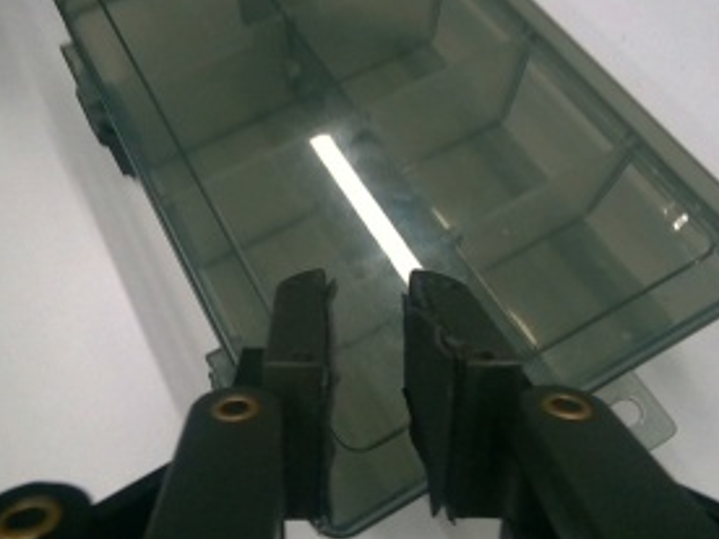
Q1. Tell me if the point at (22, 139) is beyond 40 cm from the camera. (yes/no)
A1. No.

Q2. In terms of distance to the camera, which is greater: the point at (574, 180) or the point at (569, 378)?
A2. The point at (574, 180).

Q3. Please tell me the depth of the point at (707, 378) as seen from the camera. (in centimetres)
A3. 18.0 cm.

